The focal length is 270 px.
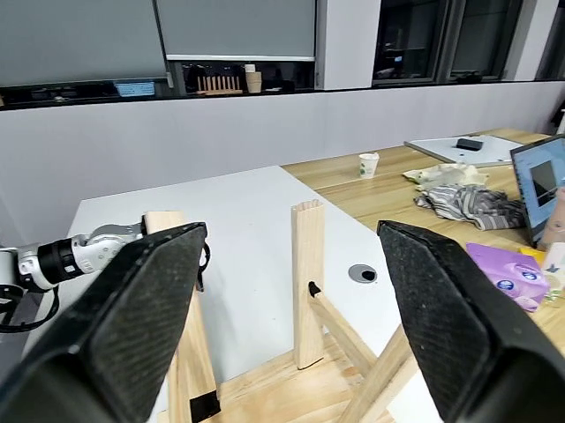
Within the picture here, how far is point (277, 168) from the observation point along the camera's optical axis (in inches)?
43.49

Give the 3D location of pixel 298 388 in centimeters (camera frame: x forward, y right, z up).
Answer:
(32.4, 1.3, -20.5)

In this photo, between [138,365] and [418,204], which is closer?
[138,365]

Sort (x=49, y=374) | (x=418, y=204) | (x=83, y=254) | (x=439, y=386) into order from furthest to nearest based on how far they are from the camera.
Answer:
(x=418, y=204)
(x=83, y=254)
(x=439, y=386)
(x=49, y=374)

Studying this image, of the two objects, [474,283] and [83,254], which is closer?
[474,283]

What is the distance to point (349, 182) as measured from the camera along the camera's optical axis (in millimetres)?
995

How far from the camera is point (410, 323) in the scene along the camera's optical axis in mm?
77

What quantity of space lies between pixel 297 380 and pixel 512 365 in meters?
0.335

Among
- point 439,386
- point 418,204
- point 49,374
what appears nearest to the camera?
point 49,374

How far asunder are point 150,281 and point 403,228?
0.075 meters

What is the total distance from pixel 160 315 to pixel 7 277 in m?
0.437

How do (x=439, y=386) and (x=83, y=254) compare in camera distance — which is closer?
(x=439, y=386)

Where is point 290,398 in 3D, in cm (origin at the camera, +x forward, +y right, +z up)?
(31.5, 0.3, -21.2)

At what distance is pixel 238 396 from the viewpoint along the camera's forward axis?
31.9cm

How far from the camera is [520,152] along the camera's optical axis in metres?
0.629

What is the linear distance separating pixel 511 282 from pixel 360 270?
250 millimetres

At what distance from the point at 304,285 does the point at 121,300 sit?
0.250 m

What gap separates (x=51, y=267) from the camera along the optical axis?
37.3 cm

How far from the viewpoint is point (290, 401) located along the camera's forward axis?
0.312 metres

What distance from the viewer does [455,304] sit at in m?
0.057

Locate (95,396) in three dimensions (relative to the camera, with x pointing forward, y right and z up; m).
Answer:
(0.050, -0.036, -0.034)

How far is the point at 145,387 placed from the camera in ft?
0.205

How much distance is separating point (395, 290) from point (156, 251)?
7.4 cm
